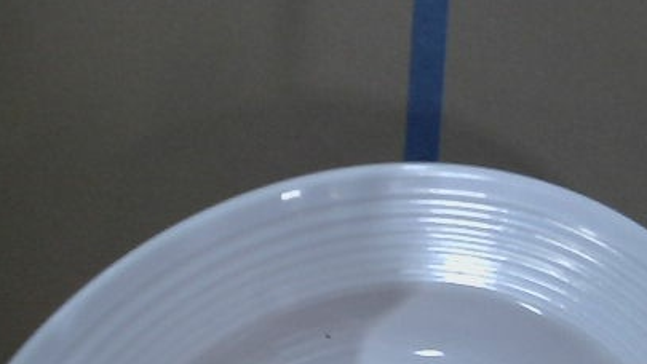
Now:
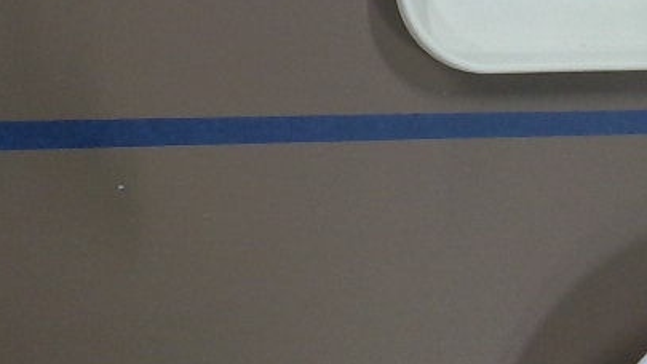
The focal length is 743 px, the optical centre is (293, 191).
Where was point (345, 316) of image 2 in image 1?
out of view
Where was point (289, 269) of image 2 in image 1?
out of view
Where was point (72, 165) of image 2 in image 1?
out of view
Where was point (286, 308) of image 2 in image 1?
out of view
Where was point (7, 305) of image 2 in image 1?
out of view
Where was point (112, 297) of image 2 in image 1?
out of view
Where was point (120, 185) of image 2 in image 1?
out of view
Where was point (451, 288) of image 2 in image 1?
out of view
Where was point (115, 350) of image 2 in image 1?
out of view
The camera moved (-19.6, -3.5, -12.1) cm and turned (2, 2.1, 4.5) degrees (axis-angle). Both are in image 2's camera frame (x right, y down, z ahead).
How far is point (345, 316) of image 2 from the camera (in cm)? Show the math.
In image 1: out of view, so can't triangulate
Estimated depth ≈ 28.1 cm
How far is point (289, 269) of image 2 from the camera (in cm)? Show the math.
In image 1: out of view, so can't triangulate
Estimated depth ≈ 27.7 cm
